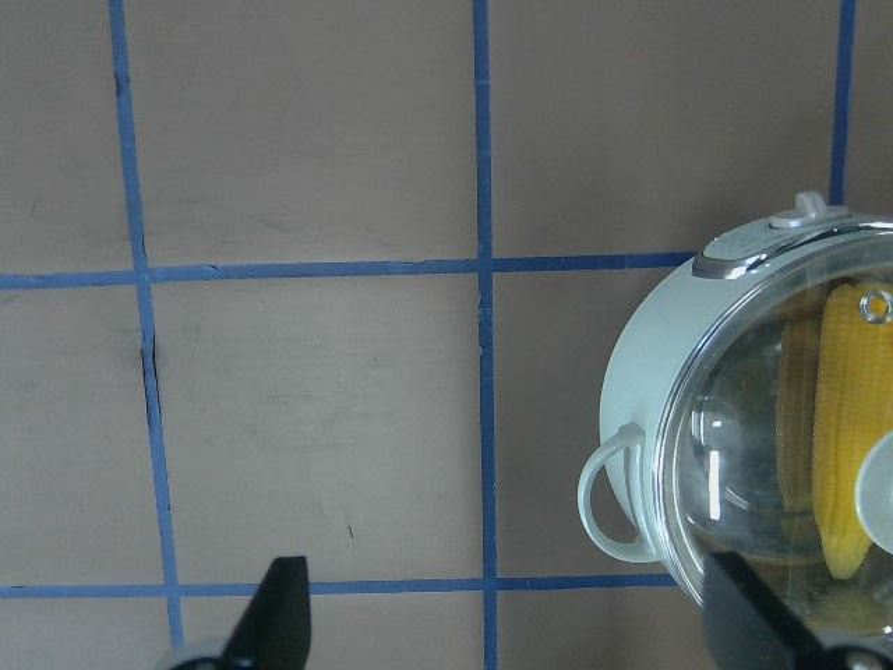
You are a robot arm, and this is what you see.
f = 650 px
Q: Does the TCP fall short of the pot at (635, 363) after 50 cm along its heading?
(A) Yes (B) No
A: B
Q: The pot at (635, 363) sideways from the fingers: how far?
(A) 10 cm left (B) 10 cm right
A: B
